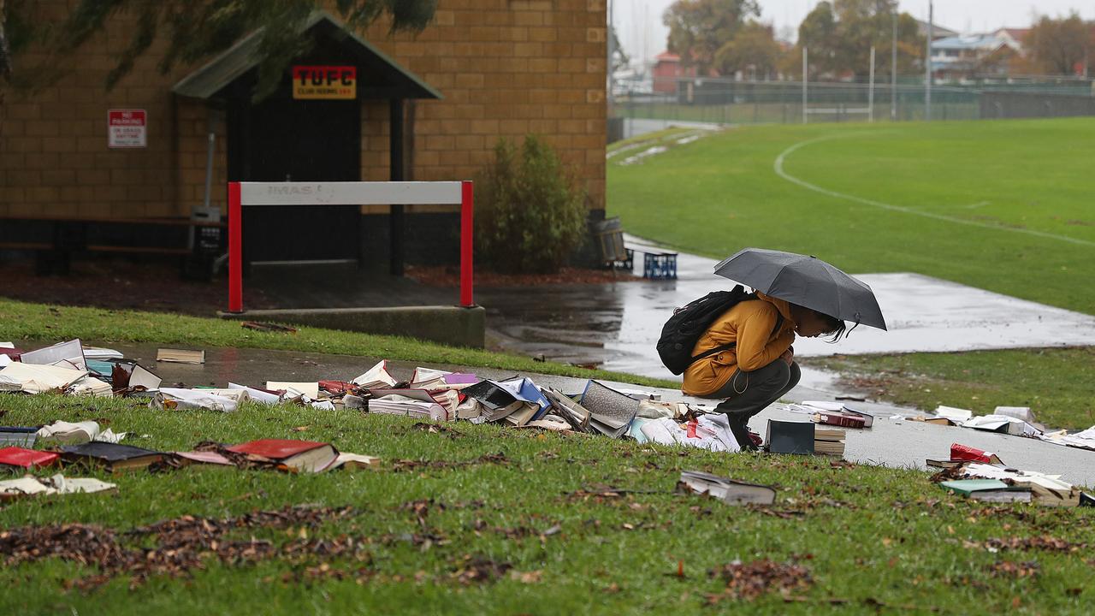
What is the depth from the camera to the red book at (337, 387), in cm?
1879.7
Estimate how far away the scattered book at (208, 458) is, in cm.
1202.3
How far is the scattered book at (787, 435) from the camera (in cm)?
1583.6
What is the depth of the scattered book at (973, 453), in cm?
1638.3
